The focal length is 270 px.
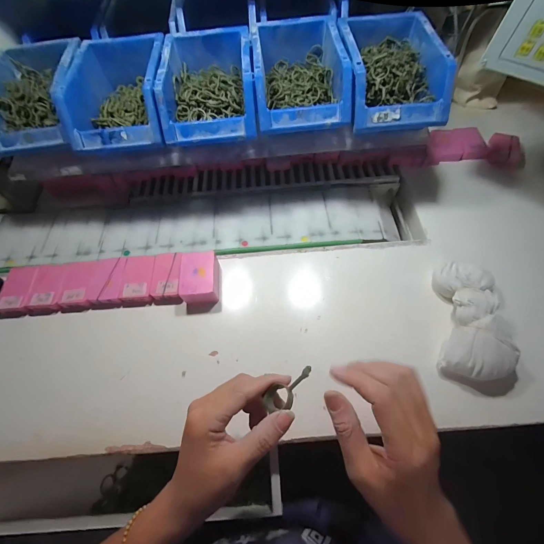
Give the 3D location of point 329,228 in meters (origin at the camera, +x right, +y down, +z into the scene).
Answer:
(0.093, -0.071, 0.442)

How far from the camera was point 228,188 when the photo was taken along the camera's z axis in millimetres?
514

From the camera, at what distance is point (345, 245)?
1.435ft

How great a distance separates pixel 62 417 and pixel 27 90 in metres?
0.443

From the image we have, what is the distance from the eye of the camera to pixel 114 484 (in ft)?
1.328

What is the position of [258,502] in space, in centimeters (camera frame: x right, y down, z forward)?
(-1.8, 31.0, 36.7)

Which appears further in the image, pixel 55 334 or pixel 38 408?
pixel 55 334

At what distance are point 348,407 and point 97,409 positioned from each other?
31.3cm

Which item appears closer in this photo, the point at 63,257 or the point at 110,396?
the point at 110,396

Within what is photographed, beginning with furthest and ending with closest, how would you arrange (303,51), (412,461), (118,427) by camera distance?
(303,51), (118,427), (412,461)

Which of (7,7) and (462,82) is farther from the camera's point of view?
(462,82)

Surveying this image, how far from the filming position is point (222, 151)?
0.394 metres

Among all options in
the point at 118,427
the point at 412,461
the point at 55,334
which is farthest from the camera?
the point at 55,334

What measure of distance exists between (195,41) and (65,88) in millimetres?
192

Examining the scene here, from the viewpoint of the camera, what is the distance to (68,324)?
397 millimetres

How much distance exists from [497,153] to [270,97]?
1.409 ft

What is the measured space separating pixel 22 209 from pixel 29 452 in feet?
1.340

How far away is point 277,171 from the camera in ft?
1.708

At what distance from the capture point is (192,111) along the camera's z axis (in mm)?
372

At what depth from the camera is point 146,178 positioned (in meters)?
0.523

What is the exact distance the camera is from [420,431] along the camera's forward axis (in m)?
0.199

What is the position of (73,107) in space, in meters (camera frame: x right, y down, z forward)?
(-0.261, -0.217, 0.359)

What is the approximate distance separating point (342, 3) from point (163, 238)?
46.3cm
